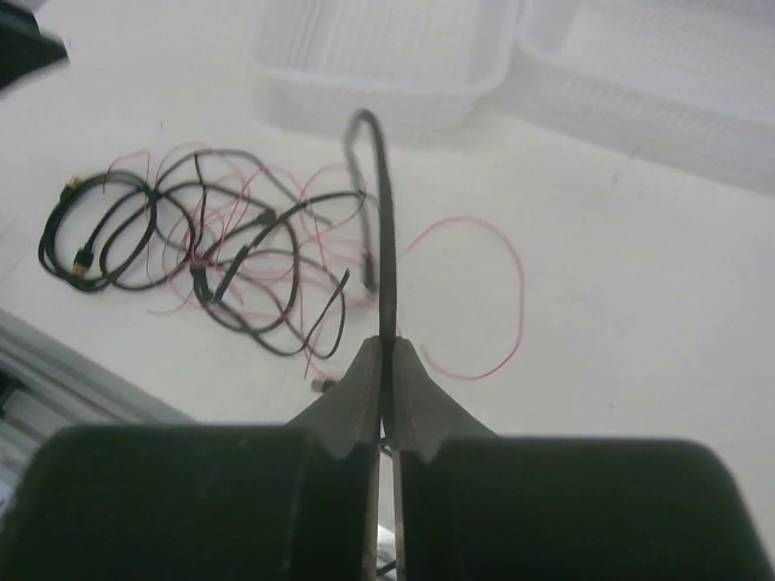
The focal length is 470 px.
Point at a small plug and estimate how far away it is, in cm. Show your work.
Position in the image: (85, 257)
Edges: (77, 276), (88, 250)
Span in the image = √((88 − 77)² + (276 − 250)²) = 28 px
Actual span ≈ 3.2 cm
Depth = focal length × actual span / span in the image = 470 × 3.2 / 28 = 53.7 cm
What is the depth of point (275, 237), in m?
0.51
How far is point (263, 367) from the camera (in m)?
0.46
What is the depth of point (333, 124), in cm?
55.1
